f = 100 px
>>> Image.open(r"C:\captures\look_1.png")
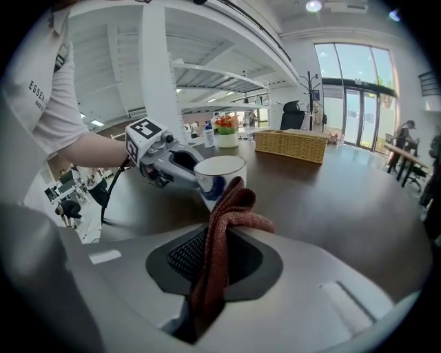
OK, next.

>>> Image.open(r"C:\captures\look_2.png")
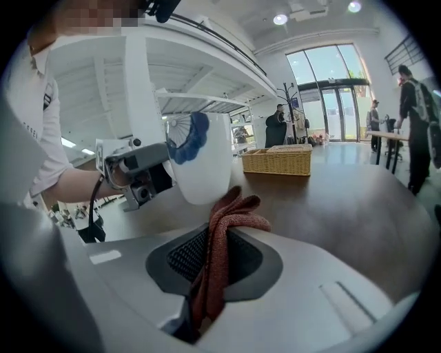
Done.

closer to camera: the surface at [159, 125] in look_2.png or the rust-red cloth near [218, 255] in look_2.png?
The rust-red cloth near [218, 255] in look_2.png.
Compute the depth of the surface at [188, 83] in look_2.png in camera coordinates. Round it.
208 centimeters.
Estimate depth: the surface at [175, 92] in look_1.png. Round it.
73 centimeters.
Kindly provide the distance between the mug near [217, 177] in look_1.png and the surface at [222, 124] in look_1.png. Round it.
48 centimeters.
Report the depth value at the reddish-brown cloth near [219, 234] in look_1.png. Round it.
9 centimeters.
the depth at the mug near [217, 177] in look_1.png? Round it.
13 centimeters.
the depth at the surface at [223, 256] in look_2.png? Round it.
8 centimeters.
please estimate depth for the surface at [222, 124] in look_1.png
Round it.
52 centimeters.
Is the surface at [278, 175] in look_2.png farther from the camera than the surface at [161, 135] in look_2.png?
No.
